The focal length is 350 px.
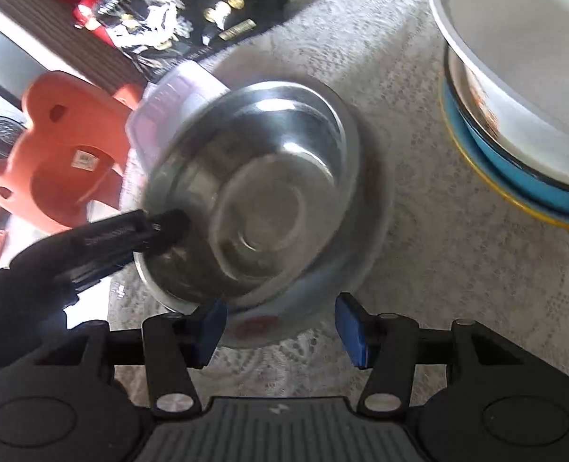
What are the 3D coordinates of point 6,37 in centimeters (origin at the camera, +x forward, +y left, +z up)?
(92.5, 112.9, 77.3)

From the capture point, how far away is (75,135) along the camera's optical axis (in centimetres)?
52.6

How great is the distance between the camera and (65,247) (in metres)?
0.159

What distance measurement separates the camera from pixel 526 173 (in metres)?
0.121

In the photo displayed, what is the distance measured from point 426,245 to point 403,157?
0.068 meters

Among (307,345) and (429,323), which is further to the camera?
(307,345)

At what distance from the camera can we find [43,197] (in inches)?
22.76

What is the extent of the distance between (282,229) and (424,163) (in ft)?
0.357

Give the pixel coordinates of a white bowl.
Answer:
(548,35)

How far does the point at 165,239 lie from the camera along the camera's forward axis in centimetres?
21.9

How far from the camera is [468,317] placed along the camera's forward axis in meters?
0.175

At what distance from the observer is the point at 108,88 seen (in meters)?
1.303

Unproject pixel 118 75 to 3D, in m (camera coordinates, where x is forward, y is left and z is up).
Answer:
(1.339, 0.744, 0.689)

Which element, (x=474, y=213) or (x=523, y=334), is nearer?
(x=523, y=334)

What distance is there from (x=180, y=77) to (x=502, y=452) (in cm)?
45.9

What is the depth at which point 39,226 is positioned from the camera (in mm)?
607

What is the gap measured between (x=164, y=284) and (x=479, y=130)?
18.7cm

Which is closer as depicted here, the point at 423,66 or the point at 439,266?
the point at 439,266
